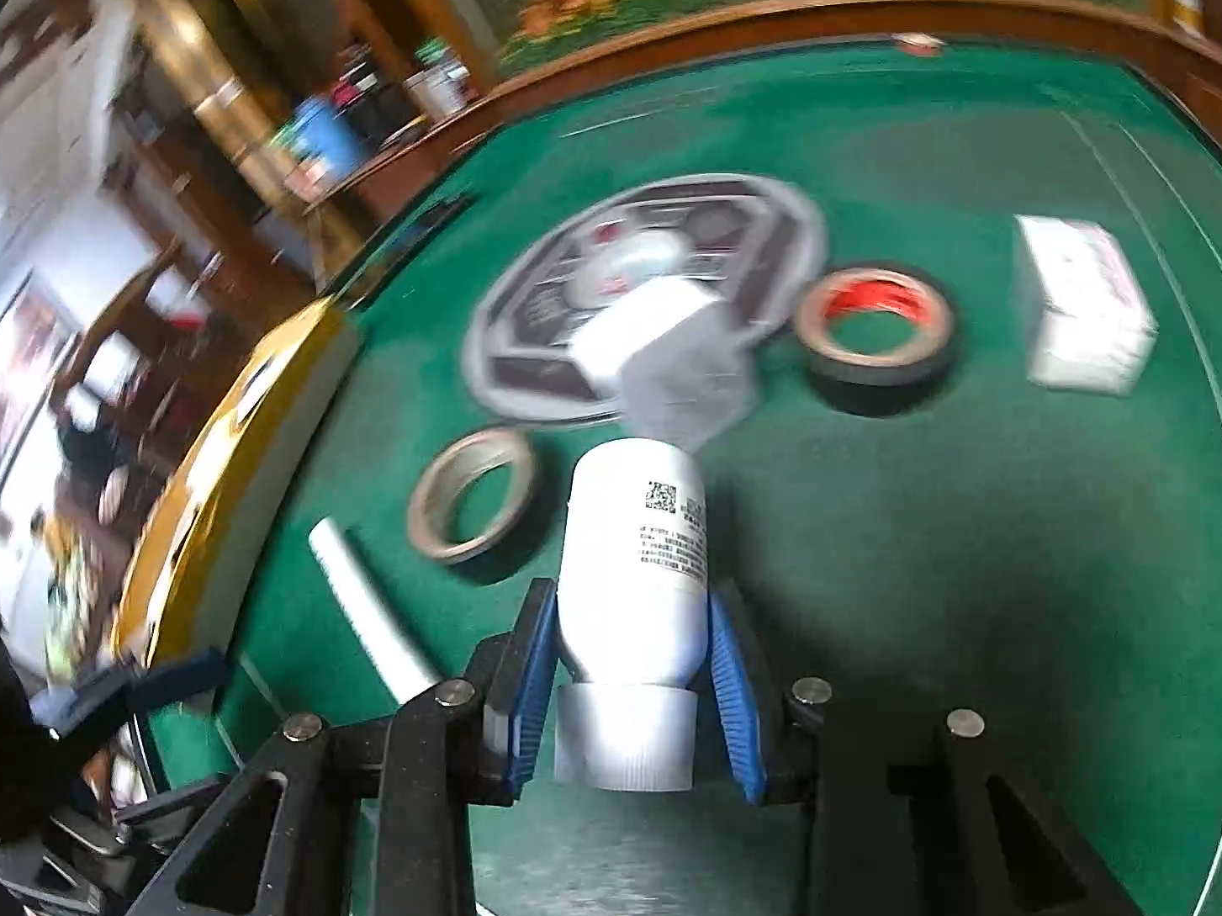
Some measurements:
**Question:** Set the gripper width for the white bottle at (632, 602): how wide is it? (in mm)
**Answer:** 31

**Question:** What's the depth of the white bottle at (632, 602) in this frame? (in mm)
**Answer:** 102

